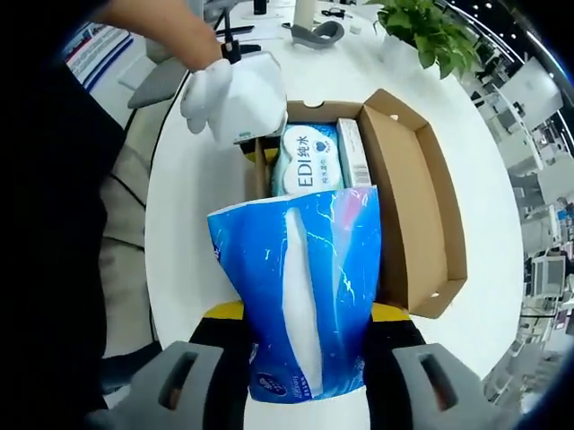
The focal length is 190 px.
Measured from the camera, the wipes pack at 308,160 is 232 mm away.
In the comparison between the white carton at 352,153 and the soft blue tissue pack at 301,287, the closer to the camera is the soft blue tissue pack.
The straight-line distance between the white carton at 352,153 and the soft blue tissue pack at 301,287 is 213 mm.
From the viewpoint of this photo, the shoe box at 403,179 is 226 mm away.
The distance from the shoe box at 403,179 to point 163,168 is 396 mm.
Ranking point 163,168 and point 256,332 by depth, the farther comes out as point 163,168.
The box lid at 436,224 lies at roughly 258 mm from the camera.
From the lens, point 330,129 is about 261 mm away.
